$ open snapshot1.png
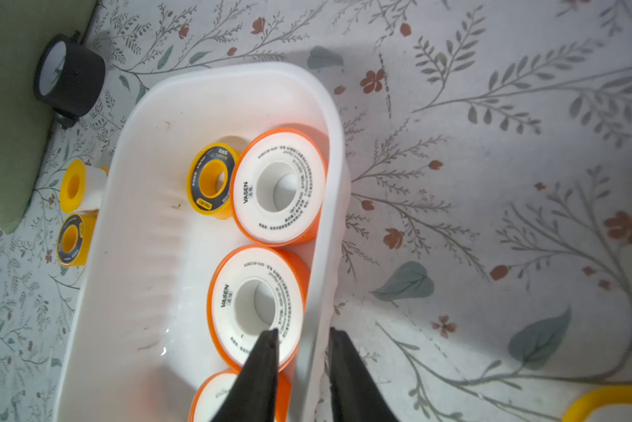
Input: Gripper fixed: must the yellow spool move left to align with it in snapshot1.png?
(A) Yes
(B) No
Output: B
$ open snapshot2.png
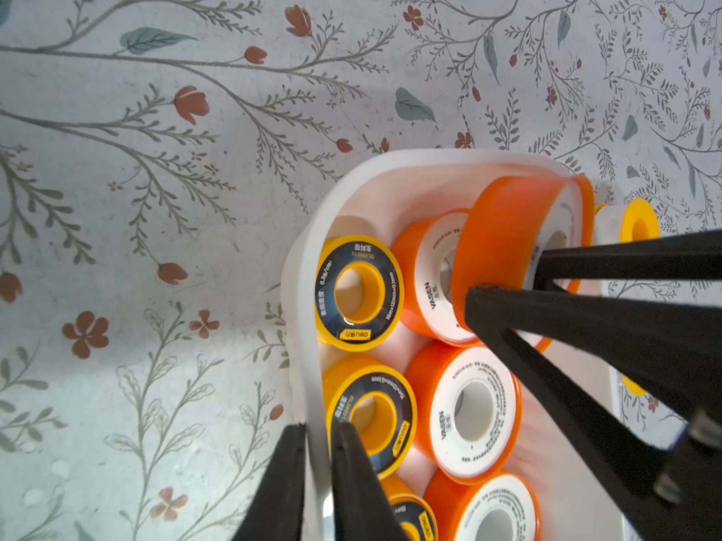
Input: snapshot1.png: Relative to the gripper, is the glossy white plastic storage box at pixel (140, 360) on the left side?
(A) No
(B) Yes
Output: B
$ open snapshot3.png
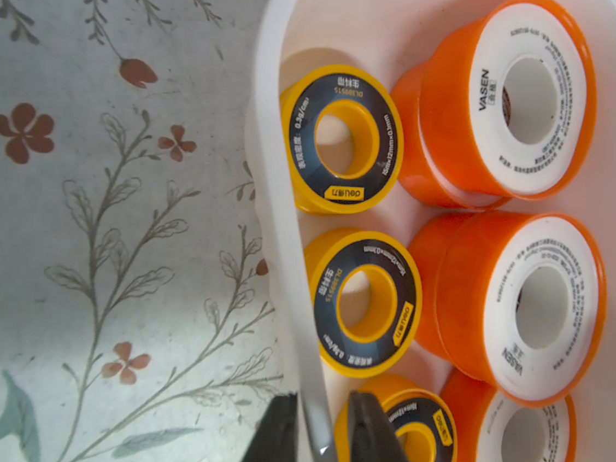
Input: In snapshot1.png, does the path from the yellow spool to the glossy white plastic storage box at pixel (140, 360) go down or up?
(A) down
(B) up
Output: A
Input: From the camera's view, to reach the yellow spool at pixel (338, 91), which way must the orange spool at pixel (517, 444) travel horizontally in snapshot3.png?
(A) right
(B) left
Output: B
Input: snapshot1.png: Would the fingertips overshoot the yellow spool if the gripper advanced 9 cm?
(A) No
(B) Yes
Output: A
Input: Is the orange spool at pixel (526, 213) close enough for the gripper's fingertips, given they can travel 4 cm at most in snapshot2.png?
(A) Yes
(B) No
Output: B
